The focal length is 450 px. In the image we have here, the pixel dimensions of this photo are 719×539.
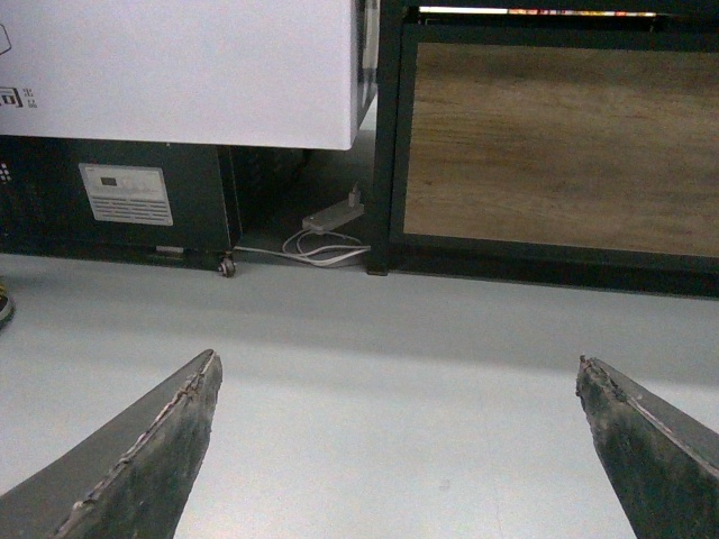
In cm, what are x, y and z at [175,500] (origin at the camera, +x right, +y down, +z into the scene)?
(-3.4, 4.1, 8.2)

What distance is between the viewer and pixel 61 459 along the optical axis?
0.066m

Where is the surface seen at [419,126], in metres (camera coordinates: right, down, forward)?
(0.120, -0.293, 0.885)

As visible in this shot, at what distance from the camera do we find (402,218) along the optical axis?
38.92 inches

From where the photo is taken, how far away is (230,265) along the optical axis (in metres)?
1.069

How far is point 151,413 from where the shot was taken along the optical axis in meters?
0.075

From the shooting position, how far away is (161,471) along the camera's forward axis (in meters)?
0.076

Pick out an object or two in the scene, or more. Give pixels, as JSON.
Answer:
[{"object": "white cable", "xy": [326, 241]}, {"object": "grey floor", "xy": [371, 336]}]

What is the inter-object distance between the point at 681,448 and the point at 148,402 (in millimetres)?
89

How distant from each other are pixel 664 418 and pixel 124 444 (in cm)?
8.9

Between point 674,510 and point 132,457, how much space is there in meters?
0.087

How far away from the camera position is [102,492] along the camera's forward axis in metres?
0.061

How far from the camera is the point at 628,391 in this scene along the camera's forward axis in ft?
0.275

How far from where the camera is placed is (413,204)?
97.0 centimetres
